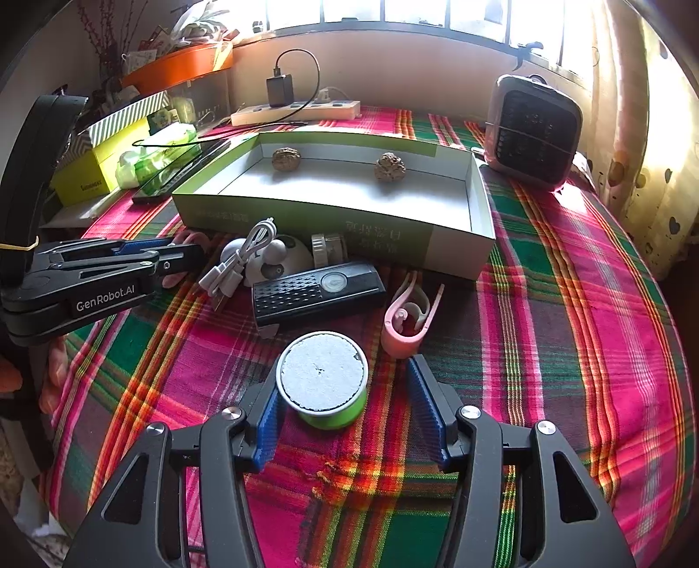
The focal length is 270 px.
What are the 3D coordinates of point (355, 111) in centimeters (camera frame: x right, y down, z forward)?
(1.4, -32.6, 40.2)

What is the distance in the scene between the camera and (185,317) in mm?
146

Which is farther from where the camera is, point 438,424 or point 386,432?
point 386,432

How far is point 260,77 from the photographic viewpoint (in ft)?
1.571

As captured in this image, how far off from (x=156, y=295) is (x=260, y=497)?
0.151 metres

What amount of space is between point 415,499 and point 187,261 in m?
0.185

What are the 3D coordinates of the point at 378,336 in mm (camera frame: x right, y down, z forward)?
(16, 22, 138)

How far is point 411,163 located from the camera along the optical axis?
247 mm

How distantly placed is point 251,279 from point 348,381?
0.086 metres

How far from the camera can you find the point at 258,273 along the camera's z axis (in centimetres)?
14.5

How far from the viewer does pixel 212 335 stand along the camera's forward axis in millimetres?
138

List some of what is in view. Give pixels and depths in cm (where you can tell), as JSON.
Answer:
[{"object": "heater", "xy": [532, 135], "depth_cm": 20.7}, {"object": "pink clip", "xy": [406, 318], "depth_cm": 12.7}, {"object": "white cable", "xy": [238, 261]}]

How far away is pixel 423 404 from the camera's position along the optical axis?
89 mm

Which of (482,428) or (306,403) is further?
(306,403)

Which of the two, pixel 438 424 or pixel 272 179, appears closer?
pixel 438 424

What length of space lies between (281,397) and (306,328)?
0.164 ft

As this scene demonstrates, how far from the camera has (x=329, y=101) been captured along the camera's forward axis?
16.22 inches

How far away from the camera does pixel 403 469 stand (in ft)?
0.310
